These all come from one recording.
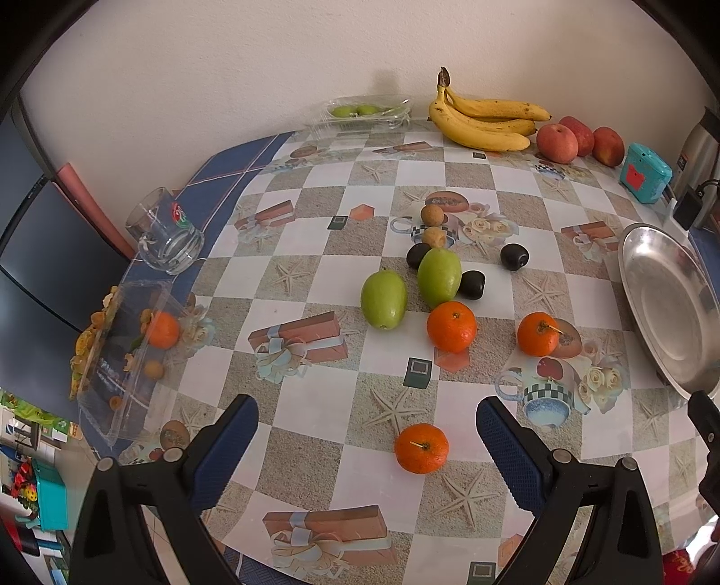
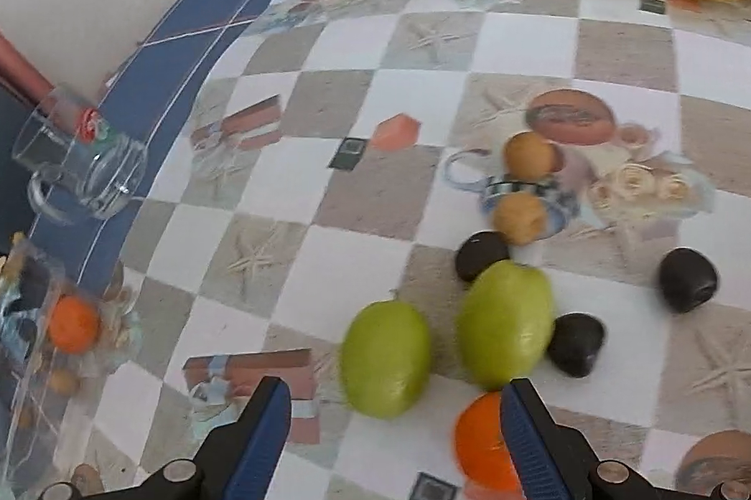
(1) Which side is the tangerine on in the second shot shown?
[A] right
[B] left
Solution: B
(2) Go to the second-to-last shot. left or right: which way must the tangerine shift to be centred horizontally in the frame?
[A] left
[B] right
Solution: A
